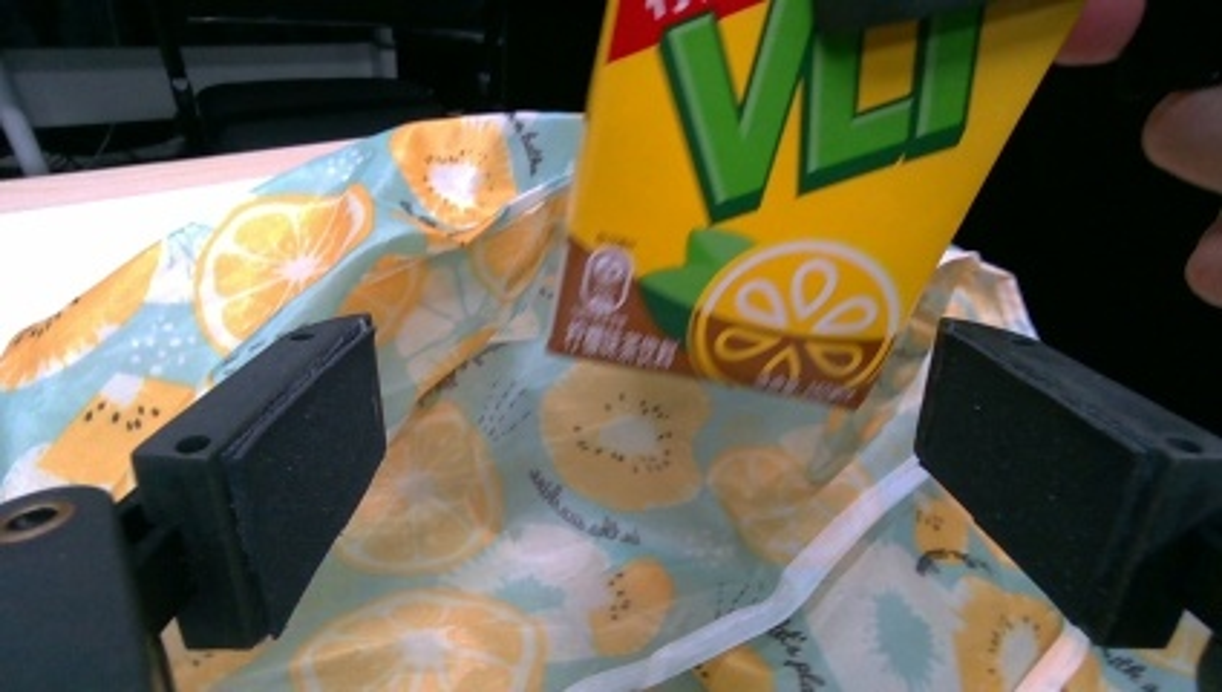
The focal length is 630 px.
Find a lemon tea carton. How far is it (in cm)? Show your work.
Pixel: (796, 139)
Opposite edges: (585, 140), (966, 204)
Size in the image = sqrt((966 - 585)^2 + (204 - 140)^2) = 386 px
Actual size ≈ 6.2 cm
Depth = focal length * actual size / size in the image = 630 * 6.2 / 386 = 10.1 cm
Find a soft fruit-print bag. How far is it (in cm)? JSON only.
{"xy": [629, 529], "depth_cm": 16.4}
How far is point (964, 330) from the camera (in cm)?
9.3
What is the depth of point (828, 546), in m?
0.152
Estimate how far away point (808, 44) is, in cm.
9.0
